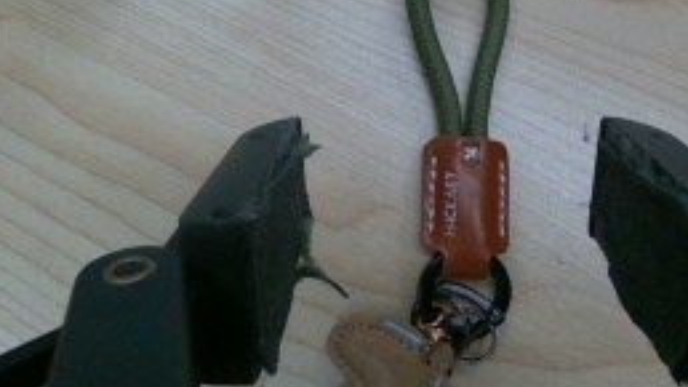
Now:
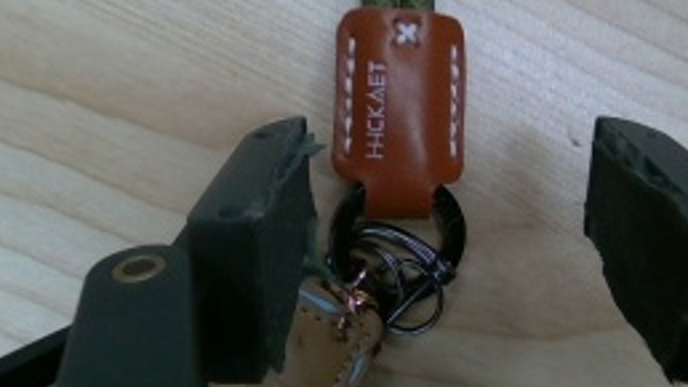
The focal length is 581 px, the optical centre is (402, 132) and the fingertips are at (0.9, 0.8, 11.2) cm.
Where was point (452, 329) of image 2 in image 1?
[502, 362]
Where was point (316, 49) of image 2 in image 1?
[406, 162]
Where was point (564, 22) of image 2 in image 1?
[575, 143]
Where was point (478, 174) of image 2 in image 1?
[519, 249]
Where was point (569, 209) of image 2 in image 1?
[584, 274]
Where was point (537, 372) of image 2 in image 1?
out of view
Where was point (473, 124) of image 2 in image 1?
[515, 213]
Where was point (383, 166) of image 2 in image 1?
[455, 241]
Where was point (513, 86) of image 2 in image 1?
[542, 187]
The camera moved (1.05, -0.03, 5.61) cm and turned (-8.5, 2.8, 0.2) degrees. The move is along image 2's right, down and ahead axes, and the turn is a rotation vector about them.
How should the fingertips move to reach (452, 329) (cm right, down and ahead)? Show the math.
Match in image 1: (502, 362)
Lens distortion: small
With the camera's turn undone = (502, 362) rotated by (8.5, -2.8, -0.2) degrees = (470, 266)
Shift in y = 266 - 329 = -63 px
Pixels from centre = 266 - 132 = 134 px
Depth = (focal length * move down - pixels from centre * move ahead) / shift = (581 * (-0.03) - 134 * 5.61) / (-63) = (-17.43 - 751.74) / (-63) = -769.17 / (-63) = 12.2 cm
Right of the camera = (x - centre x) * depth / focal length = (452 - 402) * 12.2 / 581 = 1.0 cm
Down from the camera = (y - centre y) * depth / focal length = (329 - 132) * 12.2 / 581 = 4.1 cm
Offset = (right, down, depth) - fingertips = (1.0, 4.1, 12.2) - (0.9, 0.8, 11.2) = (0.1, 3.3, 1.0) cm
Between the fingers? no
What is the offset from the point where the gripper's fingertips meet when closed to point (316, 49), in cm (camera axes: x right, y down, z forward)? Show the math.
Match in image 1: (406, 162)
Lens distortion: small
With the camera's turn undone = (406, 162) rotated by (8.5, -2.8, -0.2) degrees = (377, 76)
Shift in x = 377 - 316 = 61 px
Pixels from centre = 377 - 402 = -25 px
Depth = (focal length * move right - pixels from centre * move ahead) / shift = (581 * 1.05 - (-25) * 5.61) / 61 = (610.05 - (-140.25)) / 61 = 750.3 / 61 = 12.3 cm
Right of the camera = (x - centre x) * depth / focal length = (316 - 402) * 12.3 / 581 = -1.8 cm
Down from the camera = (y - centre y) * depth / focal length = (49 - 132) * 12.3 / 581 = -1.8 cm
Offset = (right, down, depth) - fingertips = (-1.8, -1.8, 12.3) - (0.9, 0.8, 11.2) = (-2.7, -2.6, 1.1) cm
Between the fingers? no
